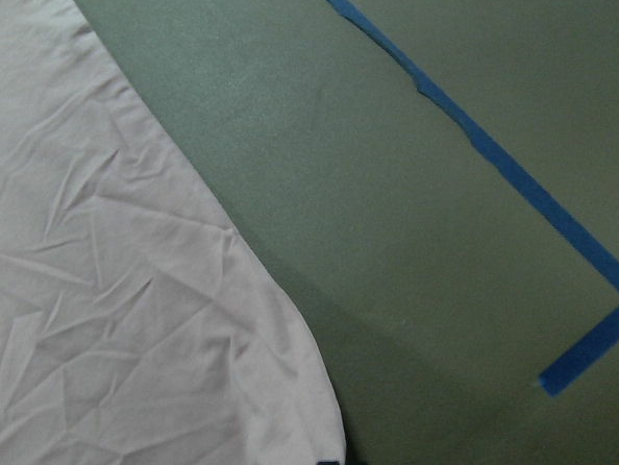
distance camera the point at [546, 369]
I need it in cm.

20.4 centimeters

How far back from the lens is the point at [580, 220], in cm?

22.3 centimeters

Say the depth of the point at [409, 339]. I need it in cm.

21.2 centimeters

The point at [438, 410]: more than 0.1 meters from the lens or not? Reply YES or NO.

YES

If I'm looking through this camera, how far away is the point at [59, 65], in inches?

10.8 inches

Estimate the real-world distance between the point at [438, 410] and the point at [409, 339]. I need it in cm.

3.1 centimeters

